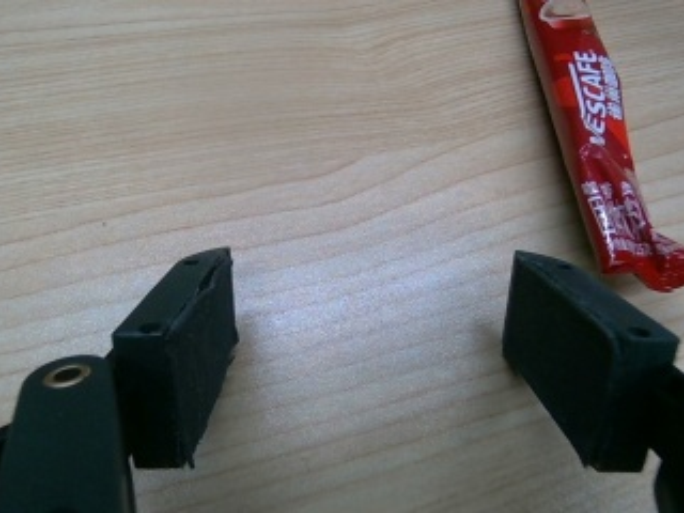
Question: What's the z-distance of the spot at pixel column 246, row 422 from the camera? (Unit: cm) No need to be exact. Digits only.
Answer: 10

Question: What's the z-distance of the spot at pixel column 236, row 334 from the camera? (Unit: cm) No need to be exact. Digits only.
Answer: 11

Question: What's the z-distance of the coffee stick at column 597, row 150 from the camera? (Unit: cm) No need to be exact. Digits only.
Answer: 12

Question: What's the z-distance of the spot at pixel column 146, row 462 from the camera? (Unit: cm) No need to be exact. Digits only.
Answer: 7

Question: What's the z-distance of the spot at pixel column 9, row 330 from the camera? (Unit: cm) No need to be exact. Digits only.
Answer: 11

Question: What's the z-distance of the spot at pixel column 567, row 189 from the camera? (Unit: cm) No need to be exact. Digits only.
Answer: 13

